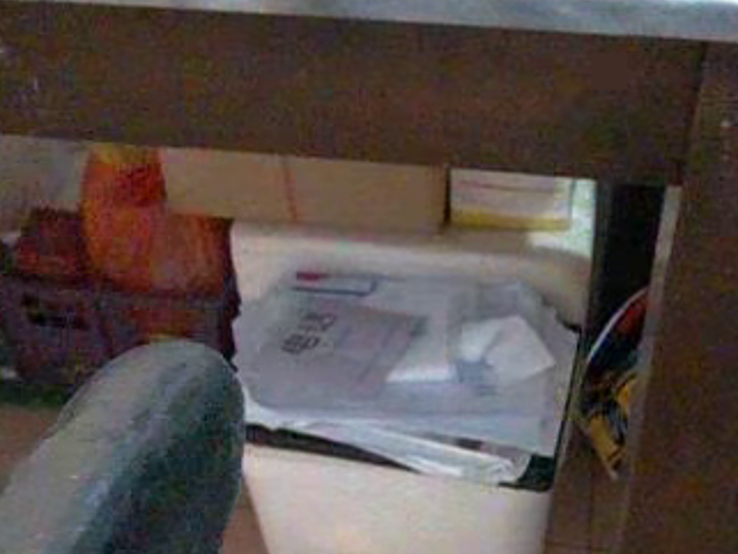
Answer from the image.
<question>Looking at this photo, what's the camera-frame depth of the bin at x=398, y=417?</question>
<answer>around 81.6 cm</answer>
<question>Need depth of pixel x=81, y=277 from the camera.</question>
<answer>around 114.8 cm</answer>
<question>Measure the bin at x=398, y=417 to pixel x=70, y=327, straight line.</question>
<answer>around 53.4 cm</answer>
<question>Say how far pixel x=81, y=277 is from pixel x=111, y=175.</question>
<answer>around 13.6 cm</answer>
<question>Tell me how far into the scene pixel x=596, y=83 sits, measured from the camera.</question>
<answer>around 39.5 cm</answer>
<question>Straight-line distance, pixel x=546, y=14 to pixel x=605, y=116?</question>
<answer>around 6.3 cm</answer>
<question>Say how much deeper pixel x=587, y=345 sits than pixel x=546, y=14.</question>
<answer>around 67.6 cm</answer>
